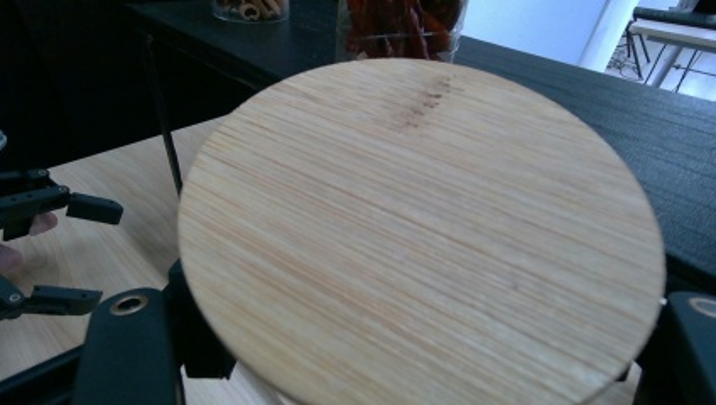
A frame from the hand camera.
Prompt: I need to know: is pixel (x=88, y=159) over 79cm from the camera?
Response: Nope.

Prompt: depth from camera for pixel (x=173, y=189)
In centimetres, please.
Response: 46.4cm.

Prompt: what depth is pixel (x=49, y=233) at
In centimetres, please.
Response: 38.7cm.

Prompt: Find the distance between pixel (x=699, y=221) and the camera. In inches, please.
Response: 4.9in.

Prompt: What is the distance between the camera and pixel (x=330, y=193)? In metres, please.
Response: 0.073m.

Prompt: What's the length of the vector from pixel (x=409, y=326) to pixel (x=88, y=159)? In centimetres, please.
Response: 59.1cm.

